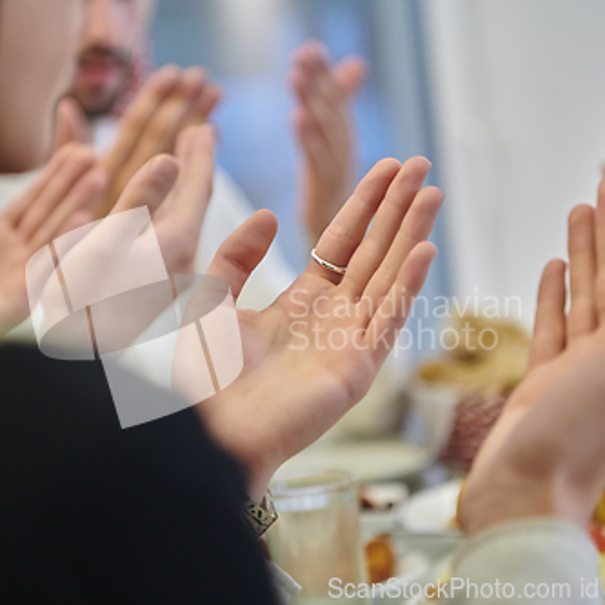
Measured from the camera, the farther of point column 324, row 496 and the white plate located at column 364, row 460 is the white plate located at column 364, row 460.
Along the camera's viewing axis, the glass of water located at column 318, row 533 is 883 millimeters out.
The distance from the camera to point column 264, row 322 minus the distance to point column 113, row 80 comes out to -1114 millimeters.
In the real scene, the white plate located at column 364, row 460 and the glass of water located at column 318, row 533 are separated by 514 millimeters, point to point.
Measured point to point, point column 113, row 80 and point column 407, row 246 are 1236 millimeters apart.
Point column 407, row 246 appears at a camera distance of 757 millimeters.
